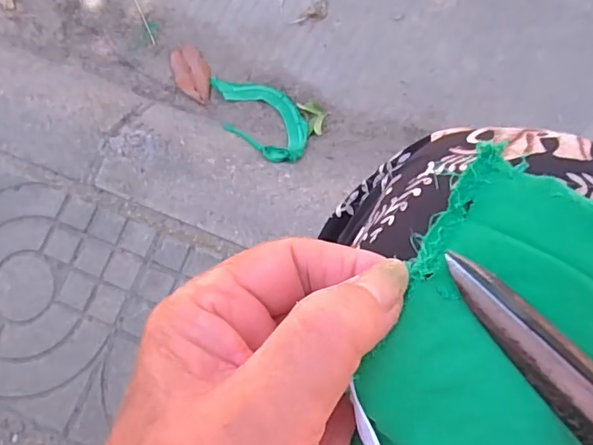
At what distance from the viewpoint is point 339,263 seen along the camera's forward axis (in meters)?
0.17

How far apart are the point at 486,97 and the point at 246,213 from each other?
1.302 ft

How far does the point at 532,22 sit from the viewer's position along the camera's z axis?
2.633 ft

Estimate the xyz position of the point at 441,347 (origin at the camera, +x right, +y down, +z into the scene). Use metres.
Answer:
(0.044, 0.038, 0.159)

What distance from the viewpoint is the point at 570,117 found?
0.76 metres

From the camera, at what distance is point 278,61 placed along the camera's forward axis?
2.726 feet

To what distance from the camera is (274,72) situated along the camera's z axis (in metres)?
0.83

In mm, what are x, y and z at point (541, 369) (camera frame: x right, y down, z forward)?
(71, 43, 152)

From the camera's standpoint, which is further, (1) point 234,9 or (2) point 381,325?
(1) point 234,9

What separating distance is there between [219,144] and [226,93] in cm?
10.6

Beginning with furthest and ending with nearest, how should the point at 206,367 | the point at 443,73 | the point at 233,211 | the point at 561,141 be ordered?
1. the point at 443,73
2. the point at 233,211
3. the point at 561,141
4. the point at 206,367

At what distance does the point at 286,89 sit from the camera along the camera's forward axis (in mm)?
821

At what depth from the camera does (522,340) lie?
0.15m

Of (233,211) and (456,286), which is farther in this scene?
(233,211)

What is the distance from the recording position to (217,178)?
2.371ft

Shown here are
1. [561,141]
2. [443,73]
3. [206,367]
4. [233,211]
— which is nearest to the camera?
[206,367]

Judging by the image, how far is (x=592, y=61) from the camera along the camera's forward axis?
2.554ft

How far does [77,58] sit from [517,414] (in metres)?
0.88

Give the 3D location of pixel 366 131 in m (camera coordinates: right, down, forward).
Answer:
(0.108, -0.139, 0.803)

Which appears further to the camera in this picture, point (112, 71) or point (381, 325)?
point (112, 71)

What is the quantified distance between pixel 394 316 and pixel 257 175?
1.917 ft

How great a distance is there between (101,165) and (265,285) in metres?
0.65

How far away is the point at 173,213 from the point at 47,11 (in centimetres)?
46.1
